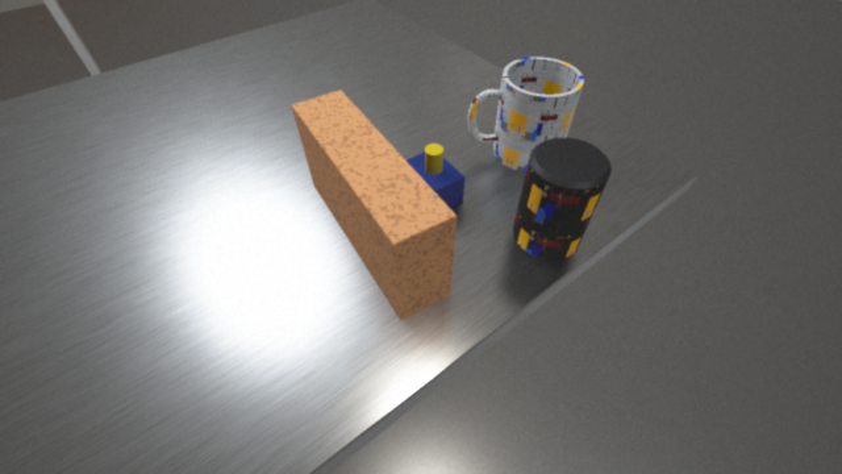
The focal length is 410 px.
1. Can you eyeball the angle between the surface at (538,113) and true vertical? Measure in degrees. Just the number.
0
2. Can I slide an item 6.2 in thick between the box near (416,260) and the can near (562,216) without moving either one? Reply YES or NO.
NO
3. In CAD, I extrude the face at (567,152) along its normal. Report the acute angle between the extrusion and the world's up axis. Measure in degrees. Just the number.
0
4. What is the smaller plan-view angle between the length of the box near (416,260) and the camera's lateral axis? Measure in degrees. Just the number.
59
